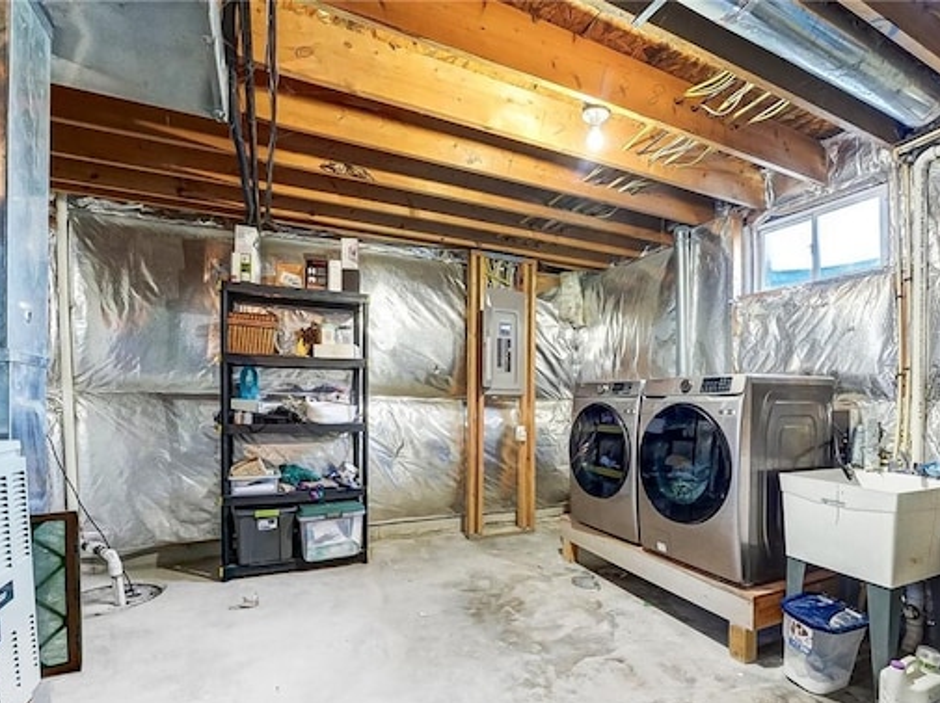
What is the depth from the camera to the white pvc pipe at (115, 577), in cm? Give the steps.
Edge pixels: (85, 541), (125, 607)
Actual span across the view ~ 40.5 cm
Span in pixels = sqrt((125 - 85)**2 + (607 - 541)**2) = 77 px
Focal length ~ 530 px
Depth = focal length * actual span / span in pixels = 530 * 40.5 / 77 = 278.8 cm
